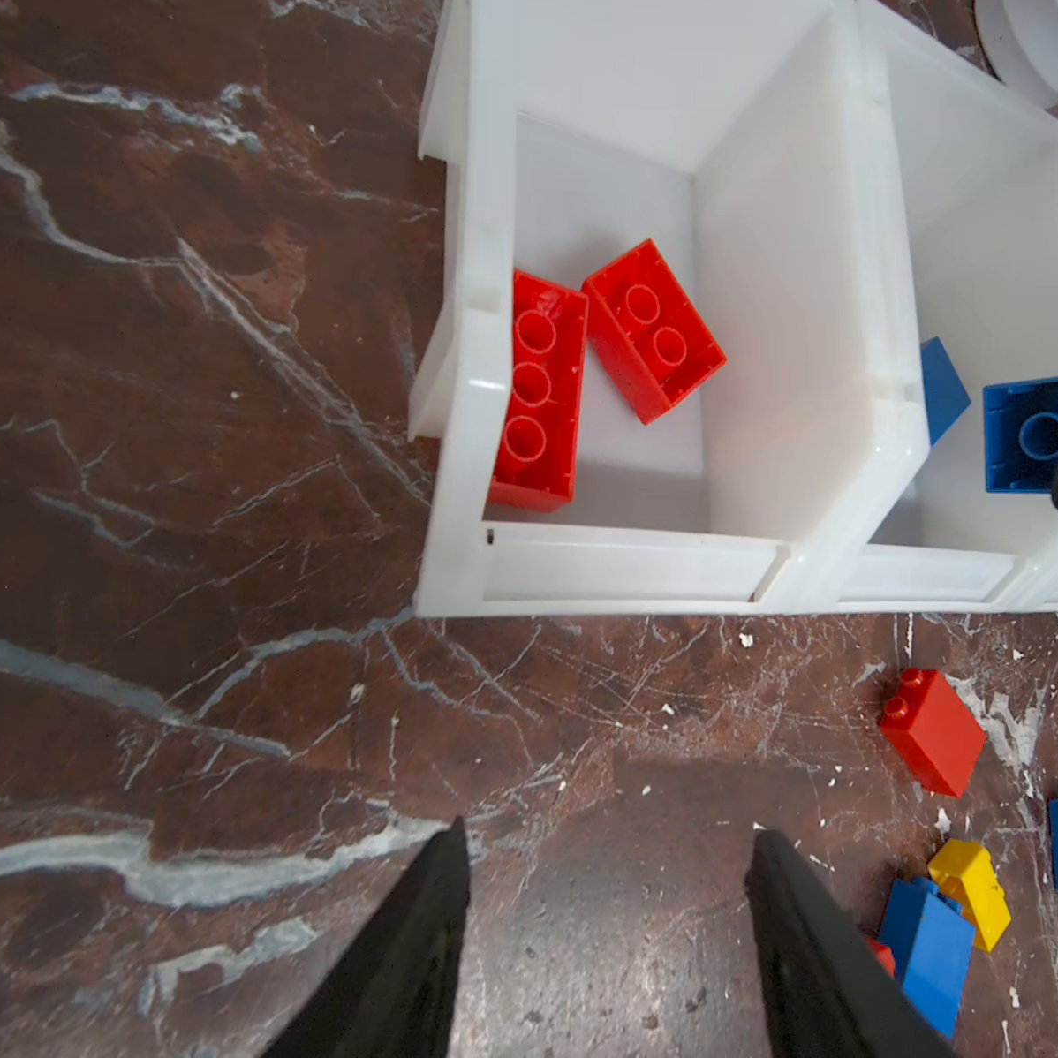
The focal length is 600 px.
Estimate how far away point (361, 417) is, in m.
0.179
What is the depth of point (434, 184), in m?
0.200
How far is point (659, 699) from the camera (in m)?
0.208
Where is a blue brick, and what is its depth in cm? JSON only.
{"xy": [1050, 415], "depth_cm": 17.9}
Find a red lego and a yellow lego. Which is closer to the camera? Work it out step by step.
Red lego: at (655, 345), depth ≈ 20.8 cm
Yellow lego: at (962, 872), depth ≈ 24.2 cm
Comparison: 20.8 < 24.2
Closer to the camera: red lego
